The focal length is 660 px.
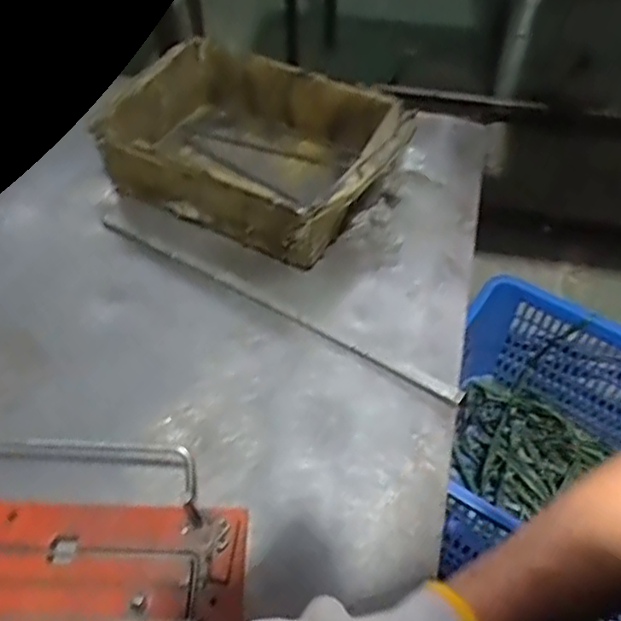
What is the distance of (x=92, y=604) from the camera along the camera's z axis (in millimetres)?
402

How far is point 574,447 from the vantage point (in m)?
1.17

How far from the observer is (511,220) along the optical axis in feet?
5.22

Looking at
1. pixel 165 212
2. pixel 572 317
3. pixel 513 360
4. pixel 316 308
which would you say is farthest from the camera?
pixel 513 360

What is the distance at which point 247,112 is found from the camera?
69.9cm

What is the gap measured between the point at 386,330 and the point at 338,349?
5.0 centimetres

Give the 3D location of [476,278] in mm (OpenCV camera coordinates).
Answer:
(377, -73, 1494)

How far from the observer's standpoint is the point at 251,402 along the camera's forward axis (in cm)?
50.5

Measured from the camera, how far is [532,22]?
1429 mm

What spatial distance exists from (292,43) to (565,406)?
1.06 meters

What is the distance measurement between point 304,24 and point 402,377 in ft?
5.40

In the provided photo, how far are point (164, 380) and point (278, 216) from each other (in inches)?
6.26

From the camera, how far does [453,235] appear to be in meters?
0.60

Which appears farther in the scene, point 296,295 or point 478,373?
point 478,373

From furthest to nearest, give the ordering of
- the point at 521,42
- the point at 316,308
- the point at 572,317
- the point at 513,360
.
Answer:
1. the point at 521,42
2. the point at 513,360
3. the point at 572,317
4. the point at 316,308

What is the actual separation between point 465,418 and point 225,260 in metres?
0.77

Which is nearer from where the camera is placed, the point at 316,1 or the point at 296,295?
the point at 296,295

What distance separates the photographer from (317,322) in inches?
21.39

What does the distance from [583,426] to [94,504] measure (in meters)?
1.01

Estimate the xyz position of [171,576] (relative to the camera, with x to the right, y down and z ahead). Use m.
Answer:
(-0.086, 0.166, 0.411)

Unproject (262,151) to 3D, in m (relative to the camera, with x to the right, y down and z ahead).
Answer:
(-0.048, -0.160, 0.661)

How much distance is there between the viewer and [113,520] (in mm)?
434

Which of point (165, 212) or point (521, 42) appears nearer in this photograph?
point (165, 212)
